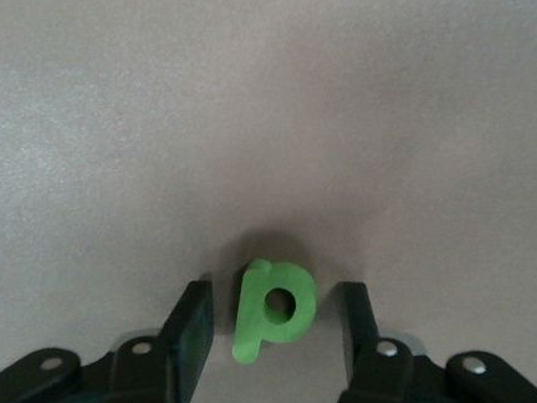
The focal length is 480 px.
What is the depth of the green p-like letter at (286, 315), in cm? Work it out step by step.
Actual span ≈ 2.3 cm
Endpoints: (239, 309), (314, 319)
Span in the image = √((314 − 239)² + (319 − 309)²) = 76 px
Distance from the camera = focal length × actual span / span in the image = 480 × 2.3 / 76 = 14.5 cm
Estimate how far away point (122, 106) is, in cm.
15.1
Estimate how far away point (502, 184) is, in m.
0.152
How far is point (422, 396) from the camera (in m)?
0.105
